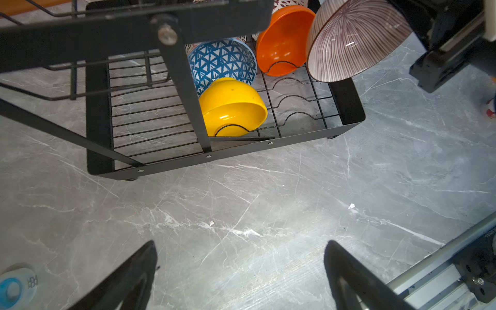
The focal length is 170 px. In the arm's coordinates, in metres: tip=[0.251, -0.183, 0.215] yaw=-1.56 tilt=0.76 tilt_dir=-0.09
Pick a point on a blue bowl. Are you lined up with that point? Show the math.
Blue bowl: at (219, 58)
Going straight down, the gripper lands at: (232, 221)
Gap right in the picture ≈ -0.025 m
Gap up in the picture ≈ 0.231 m
Picture right, in the arm's axes = (cos(yaw), sin(yaw)) = (cos(-1.56), sin(-1.56)) = (0.011, -1.000)
Picture up, in the arm's axes = (-sin(yaw), cos(yaw)) = (1.000, 0.011)
Move = gap right × picture right + gap up × picture up = -0.025 × (0.011, -1.000) + 0.231 × (1.000, 0.011) = (0.231, 0.028) m
Goal = tip + move = (0.251, -0.183) + (0.231, 0.028) = (0.482, -0.155) m
Distance to move = √(0.231² + 0.028²) = 0.233 m
Lined up (within 0.02 m)? 0.233 ≥ 0.02, so no
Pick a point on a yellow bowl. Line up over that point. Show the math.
Yellow bowl: at (231, 102)
Going straight down, the gripper lands at: (232, 221)
Gap right in the picture ≈ -0.006 m
Gap up in the picture ≈ 0.136 m
Picture right, in the arm's axes = (cos(yaw), sin(yaw)) = (cos(-1.56), sin(-1.56)) = (0.011, -1.000)
Picture up, in the arm's axes = (-sin(yaw), cos(yaw)) = (1.000, 0.011)
Move = gap right × picture right + gap up × picture up = -0.006 × (0.011, -1.000) + 0.136 × (1.000, 0.011) = (0.136, 0.007) m
Goal = tip + move = (0.251, -0.183) + (0.136, 0.007) = (0.387, -0.176) m
Distance to move = √(0.136² + 0.007²) = 0.136 m
Lined up before moving (within 0.02 m)? 0.136 ≥ 0.02, so no
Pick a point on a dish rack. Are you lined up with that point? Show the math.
Dish rack: at (117, 42)
Going straight down, the gripper lands at: (232, 221)
Gap right in the picture ≈ -0.058 m
Gap up in the picture ≈ 0.088 m
Picture right, in the arm's axes = (cos(yaw), sin(yaw)) = (cos(-1.56), sin(-1.56)) = (0.011, -1.000)
Picture up, in the arm's axes = (-sin(yaw), cos(yaw)) = (1.000, 0.011)
Move = gap right × picture right + gap up × picture up = -0.058 × (0.011, -1.000) + 0.088 × (1.000, 0.011) = (0.087, 0.059) m
Goal = tip + move = (0.251, -0.183) + (0.087, 0.059) = (0.338, -0.124) m
Distance to move = √(0.087² + 0.059²) = 0.105 m
Lined up (within 0.02 m)? 0.105 ≥ 0.02, so no
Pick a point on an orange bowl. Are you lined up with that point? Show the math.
Orange bowl: at (281, 42)
Going straight down, the gripper lands at: (232, 221)
Gap right in the picture ≈ 0.087 m
Gap up in the picture ≈ 0.294 m
Picture right, in the arm's axes = (cos(yaw), sin(yaw)) = (cos(-1.56), sin(-1.56)) = (0.011, -1.000)
Picture up, in the arm's axes = (-sin(yaw), cos(yaw)) = (1.000, 0.011)
Move = gap right × picture right + gap up × picture up = 0.087 × (0.011, -1.000) + 0.294 × (1.000, 0.011) = (0.295, -0.084) m
Goal = tip + move = (0.251, -0.183) + (0.295, -0.084) = (0.546, -0.267) m
Distance to move = √(0.295² + (-0.084)²) = 0.307 m
Lined up (within 0.02 m)? 0.307 ≥ 0.02, so no
